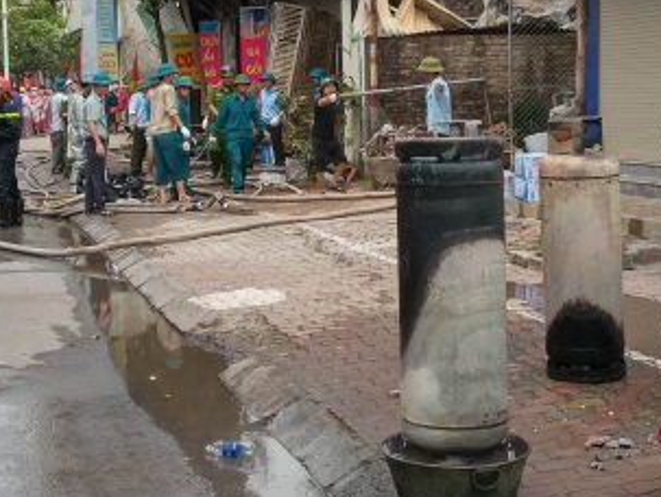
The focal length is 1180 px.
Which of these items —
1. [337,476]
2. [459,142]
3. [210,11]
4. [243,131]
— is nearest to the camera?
[459,142]

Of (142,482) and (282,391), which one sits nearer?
(142,482)

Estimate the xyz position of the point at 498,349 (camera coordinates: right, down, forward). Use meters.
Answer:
(0.64, 0.38, 4.53)

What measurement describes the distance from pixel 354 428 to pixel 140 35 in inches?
1153

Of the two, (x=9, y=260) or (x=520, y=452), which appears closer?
(x=520, y=452)

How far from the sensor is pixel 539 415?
5888mm

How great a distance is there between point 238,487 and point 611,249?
229 centimetres

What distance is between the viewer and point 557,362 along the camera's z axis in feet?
21.3

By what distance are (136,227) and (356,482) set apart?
9157 millimetres

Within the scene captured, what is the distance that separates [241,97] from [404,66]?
2.67 meters

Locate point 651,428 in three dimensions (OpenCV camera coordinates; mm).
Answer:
(1512, 844, 5610)

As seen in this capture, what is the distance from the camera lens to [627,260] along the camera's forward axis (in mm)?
10266

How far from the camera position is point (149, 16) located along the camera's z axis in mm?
29253

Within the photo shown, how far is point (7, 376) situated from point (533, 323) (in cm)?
348

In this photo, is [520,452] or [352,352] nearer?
[520,452]

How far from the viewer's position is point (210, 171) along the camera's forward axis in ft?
65.3

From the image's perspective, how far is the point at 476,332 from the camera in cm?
448

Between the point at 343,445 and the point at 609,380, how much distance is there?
1.62 metres

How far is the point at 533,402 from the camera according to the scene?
6113mm

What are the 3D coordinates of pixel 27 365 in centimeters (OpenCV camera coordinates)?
(-202, 77, 792)

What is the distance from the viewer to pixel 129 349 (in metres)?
8.37

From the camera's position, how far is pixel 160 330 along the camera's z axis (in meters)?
9.06

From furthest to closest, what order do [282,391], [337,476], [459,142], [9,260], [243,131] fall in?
[243,131]
[9,260]
[282,391]
[337,476]
[459,142]
